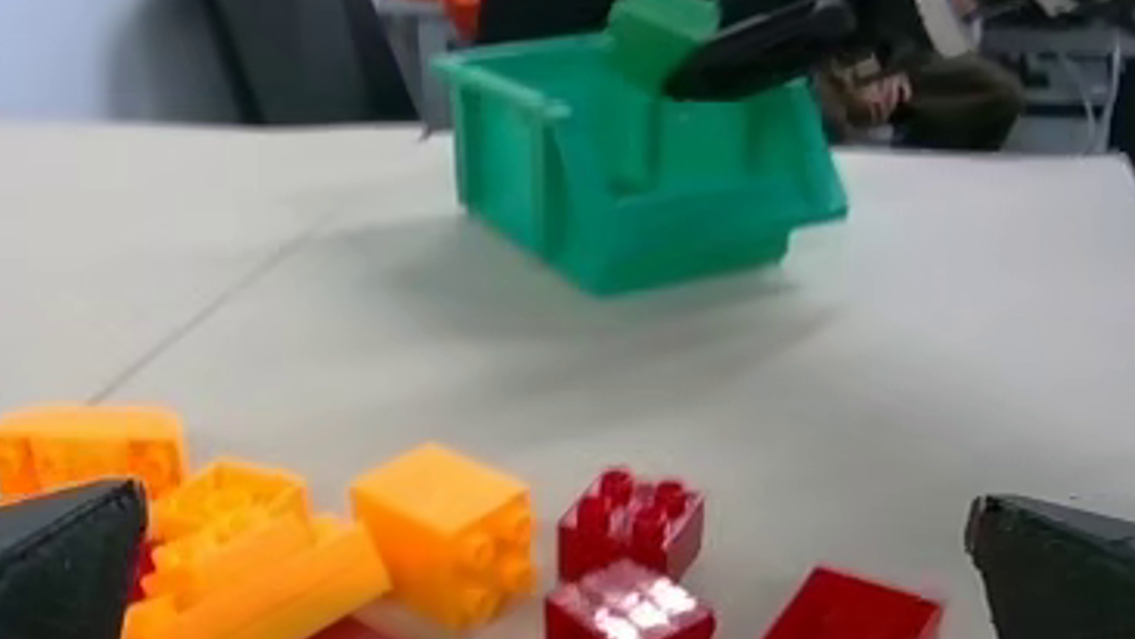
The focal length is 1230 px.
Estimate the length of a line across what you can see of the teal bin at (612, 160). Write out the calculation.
Physical size ≈ 17.7 cm
Opposite edges: (461, 185), (819, 127)
Size in the image = √((819 - 461)² + (185 - 127)²) = 363 px
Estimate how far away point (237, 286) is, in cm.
56.9
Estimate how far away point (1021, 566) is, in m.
0.096
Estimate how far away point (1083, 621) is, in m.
0.085
